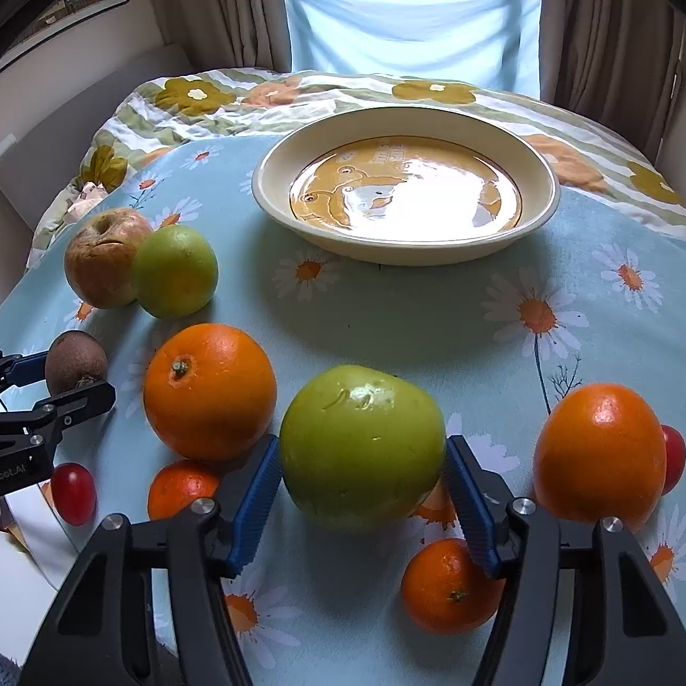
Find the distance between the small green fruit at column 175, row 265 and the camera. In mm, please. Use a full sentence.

The estimated depth of the small green fruit at column 175, row 265 from the camera is 137 mm.

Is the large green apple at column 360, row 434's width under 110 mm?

yes

